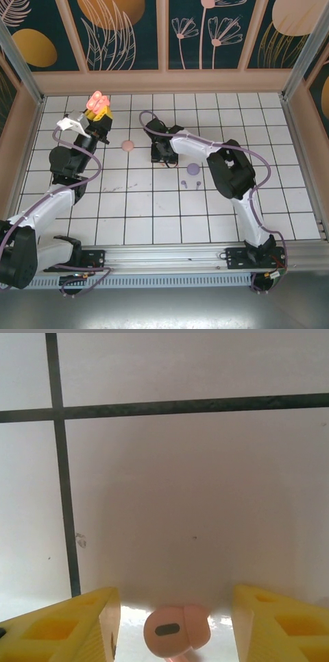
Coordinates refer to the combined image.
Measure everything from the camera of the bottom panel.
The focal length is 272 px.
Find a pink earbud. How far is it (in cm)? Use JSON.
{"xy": [174, 629], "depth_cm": 8.6}
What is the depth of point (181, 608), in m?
0.09
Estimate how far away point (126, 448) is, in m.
0.09
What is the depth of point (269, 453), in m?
0.08
